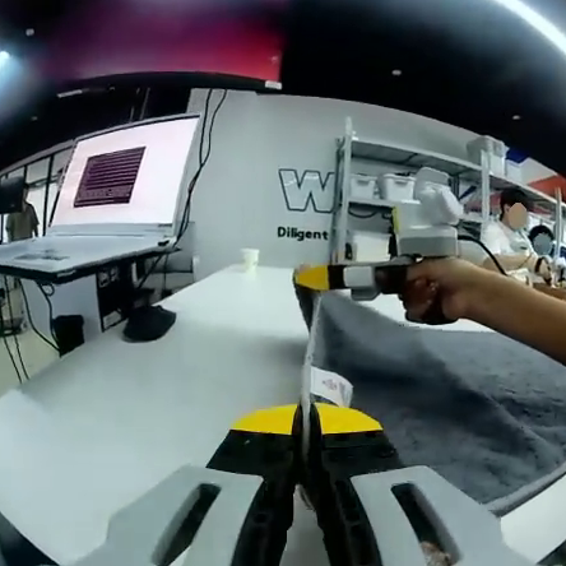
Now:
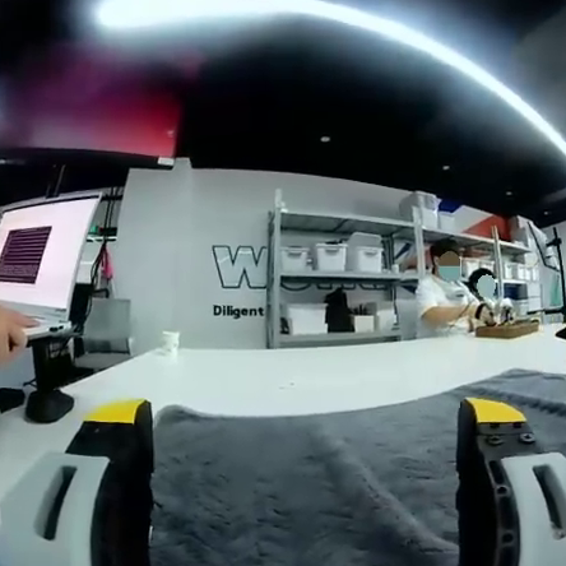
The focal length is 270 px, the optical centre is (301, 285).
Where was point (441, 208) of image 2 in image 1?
[508, 157]
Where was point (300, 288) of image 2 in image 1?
[366, 216]
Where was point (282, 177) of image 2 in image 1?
[350, 106]
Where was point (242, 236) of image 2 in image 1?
[310, 161]
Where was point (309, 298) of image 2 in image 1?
[373, 227]
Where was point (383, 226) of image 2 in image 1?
[451, 165]
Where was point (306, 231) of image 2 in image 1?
[375, 160]
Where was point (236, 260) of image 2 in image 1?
[302, 184]
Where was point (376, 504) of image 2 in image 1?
[483, 405]
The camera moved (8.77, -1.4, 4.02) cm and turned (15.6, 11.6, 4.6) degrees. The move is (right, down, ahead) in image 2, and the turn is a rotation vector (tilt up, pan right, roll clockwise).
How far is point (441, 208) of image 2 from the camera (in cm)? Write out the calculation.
Match in image 1: (508, 157)
Lens distortion: too large to triangulate
Estimated depth ~ 373.6 cm
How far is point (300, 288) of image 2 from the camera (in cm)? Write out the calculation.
Match in image 1: (366, 216)
Lens distortion: small
Corrected for the turn = (366, 216) rotated by (-15.6, -11.6, -4.6) degrees = (306, 289)
Shift in x = 306 - 300 = 6 px, too small to triangulate
Estimated depth ~ 298.8 cm
